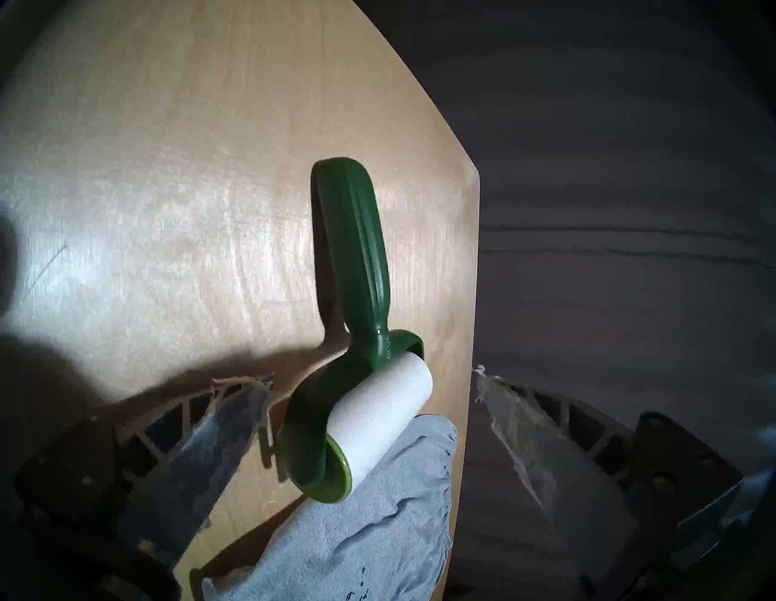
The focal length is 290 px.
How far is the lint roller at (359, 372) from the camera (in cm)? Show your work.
Real span ≈ 13.2 cm
Edges: (344, 498), (379, 221)
Span in pixels = sqrt((379 - 344)^2 + (498 - 221)^2) = 279 px
Distance from the camera = focal length * real span / span in pixels = 290 * 13.2 / 279 = 13.7 cm
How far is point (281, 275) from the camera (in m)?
0.134
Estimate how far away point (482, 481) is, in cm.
117.3
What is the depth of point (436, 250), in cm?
32.6
